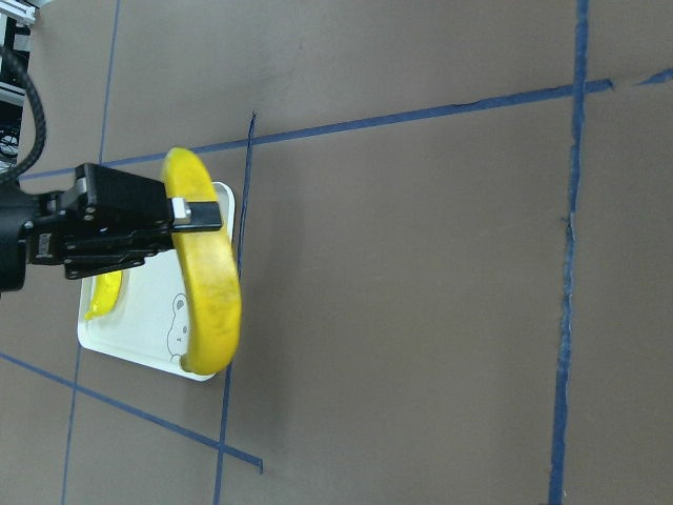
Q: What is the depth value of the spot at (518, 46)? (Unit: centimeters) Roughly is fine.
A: Depth: 44 cm.
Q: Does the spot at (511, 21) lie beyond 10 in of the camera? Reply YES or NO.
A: YES
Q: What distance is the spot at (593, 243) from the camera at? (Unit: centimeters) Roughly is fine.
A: I'd estimate 39 cm.
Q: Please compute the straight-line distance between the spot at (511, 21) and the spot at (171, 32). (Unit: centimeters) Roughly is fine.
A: Around 54 cm, point to point.
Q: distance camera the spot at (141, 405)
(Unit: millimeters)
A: Maybe 704 mm.
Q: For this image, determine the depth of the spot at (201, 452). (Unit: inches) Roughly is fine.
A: Looks like 24 in.
